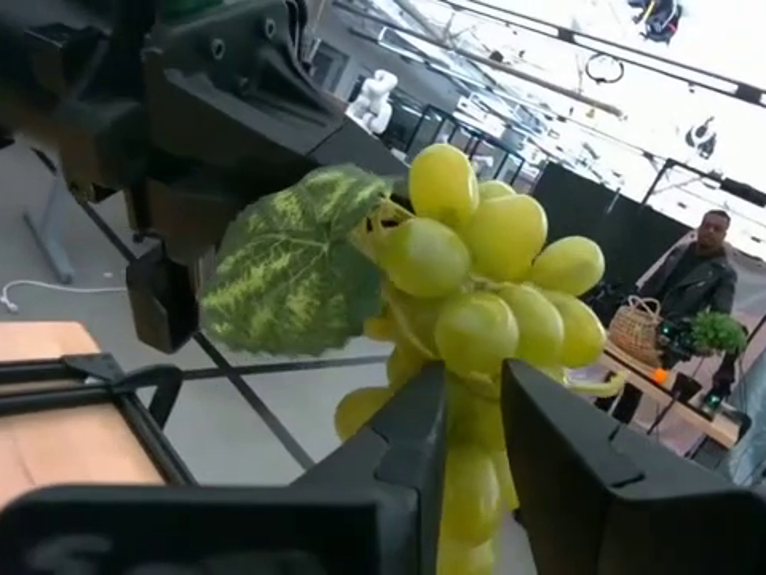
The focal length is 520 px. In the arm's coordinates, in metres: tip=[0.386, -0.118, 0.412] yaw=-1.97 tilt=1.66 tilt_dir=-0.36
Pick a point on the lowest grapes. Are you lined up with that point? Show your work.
Lowest grapes: at (471, 456)
Where the gripper would land if lowered straight down: (471, 378)
Gap right in the picture: about 0.007 m
Gap up in the picture: about -0.002 m
Picture right, in the arm's axes = (cos(yaw), sin(yaw)) = (cos(-1.97), sin(-1.97)) = (-0.389, -0.921)
Picture up, in the arm's axes = (-sin(yaw), cos(yaw)) = (0.921, -0.389)
Move = gap right * picture right + gap up * picture up = 0.007 * (-0.389, -0.921) + (-0.002) * (0.921, -0.389) = (-0.005, -0.006) m
Target = tip + move = (0.386, -0.118) + (-0.005, -0.006) = (0.381, -0.124) m
Distance to move = sqrt((-0.005)^2 + (-0.006)^2) = 0.008 m
Lined up (within 0.02 m)? 0.008 < 0.02, so yes
